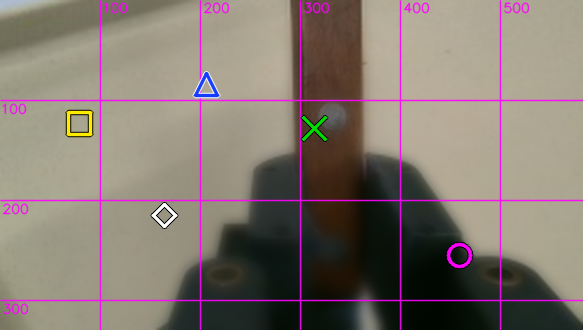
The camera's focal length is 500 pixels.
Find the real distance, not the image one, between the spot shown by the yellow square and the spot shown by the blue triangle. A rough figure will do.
4 cm
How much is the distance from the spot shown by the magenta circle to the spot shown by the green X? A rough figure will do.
3 cm
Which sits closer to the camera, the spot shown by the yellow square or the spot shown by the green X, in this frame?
the spot shown by the green X
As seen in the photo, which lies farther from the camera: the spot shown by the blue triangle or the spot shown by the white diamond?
the spot shown by the blue triangle
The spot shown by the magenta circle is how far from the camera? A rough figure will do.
8 cm
